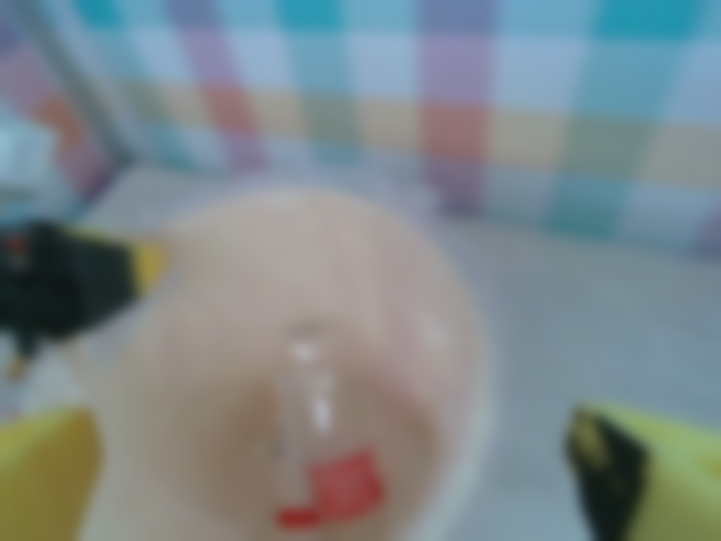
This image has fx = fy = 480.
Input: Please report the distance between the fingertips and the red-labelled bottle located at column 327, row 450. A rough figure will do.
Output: 14 inches, roughly.
